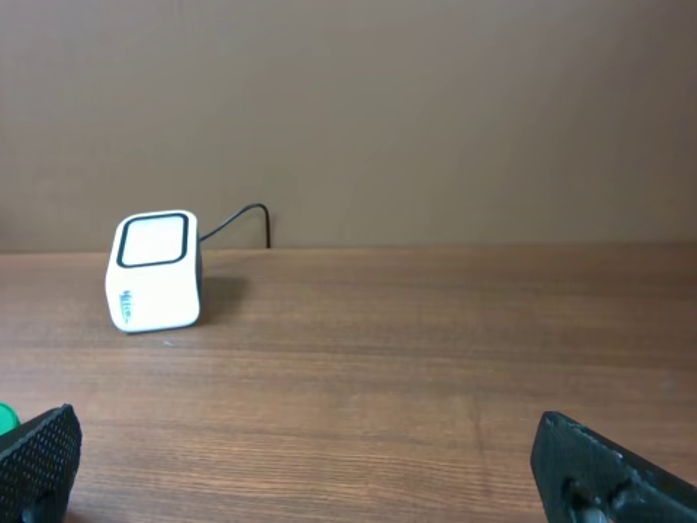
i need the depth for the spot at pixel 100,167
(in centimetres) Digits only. 59.4
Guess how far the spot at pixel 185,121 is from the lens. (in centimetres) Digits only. 56.3
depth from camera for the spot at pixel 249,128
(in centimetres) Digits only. 56.6
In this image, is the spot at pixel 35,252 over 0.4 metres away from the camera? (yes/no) yes
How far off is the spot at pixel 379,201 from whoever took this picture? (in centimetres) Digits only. 60.6
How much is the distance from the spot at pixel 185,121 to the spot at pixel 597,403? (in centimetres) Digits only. 51.5
